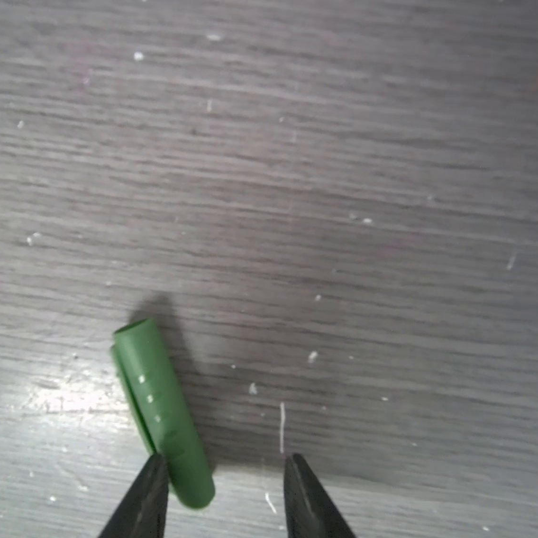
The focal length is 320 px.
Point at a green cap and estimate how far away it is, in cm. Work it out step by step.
Position in the image: (148, 378)
Edge pixels: (129, 325), (196, 508)
Size in pixels = sqrt((196 - 129)^2 + (508 - 325)^2) = 195 px
Physical size: about 5.7 cm
Distance = focal length * physical size / size in pixels = 320 * 5.7 / 195 = 9.4 cm
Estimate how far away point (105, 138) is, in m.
0.09
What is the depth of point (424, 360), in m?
0.10
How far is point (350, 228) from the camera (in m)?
0.09
